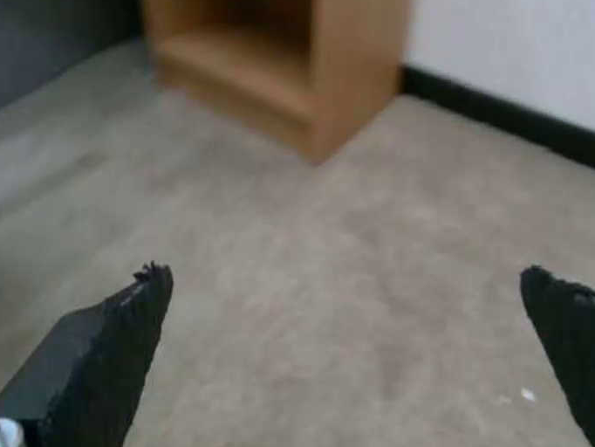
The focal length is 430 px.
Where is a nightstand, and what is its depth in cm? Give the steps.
Position in the image: (286, 44)
Endpoints: (156, 65), (400, 65)
Span in the image = 400 − 156 = 244 px
Real span ≈ 49.1 cm
Depth = focal length × real span / span in the image = 430 × 49.1 / 244 = 86.5 cm
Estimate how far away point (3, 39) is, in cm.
74.2
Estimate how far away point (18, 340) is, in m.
0.459
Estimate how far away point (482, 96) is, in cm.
82.3
